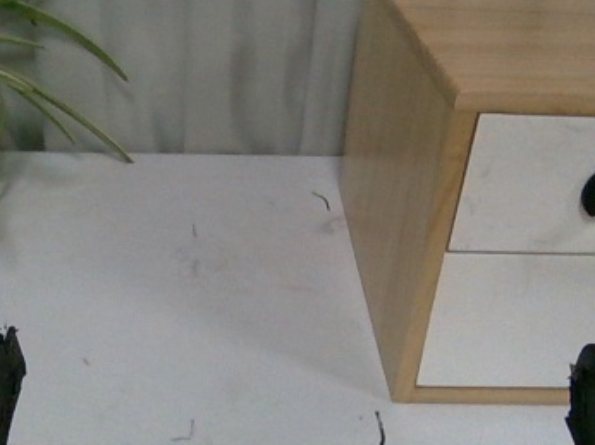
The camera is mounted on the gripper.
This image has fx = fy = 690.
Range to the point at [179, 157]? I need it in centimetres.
About 70.5 cm.
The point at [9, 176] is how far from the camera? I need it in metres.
Roughly 0.643 m from the viewpoint.
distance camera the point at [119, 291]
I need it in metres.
Its depth is about 0.520 m.
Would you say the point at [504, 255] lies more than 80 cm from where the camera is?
No
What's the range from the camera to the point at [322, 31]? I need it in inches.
The depth is 24.7 in.
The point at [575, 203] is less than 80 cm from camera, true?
Yes
